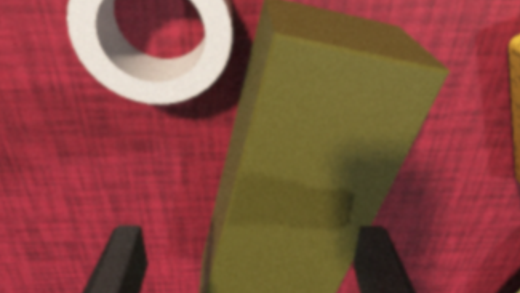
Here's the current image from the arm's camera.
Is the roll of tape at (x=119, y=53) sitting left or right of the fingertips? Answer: Confirmed: left.
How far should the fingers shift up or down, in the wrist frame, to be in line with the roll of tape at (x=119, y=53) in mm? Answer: It's 44 mm up.
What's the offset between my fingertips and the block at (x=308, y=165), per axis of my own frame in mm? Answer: You'd move 17 mm to the right, 19 mm up and 13 mm forward.
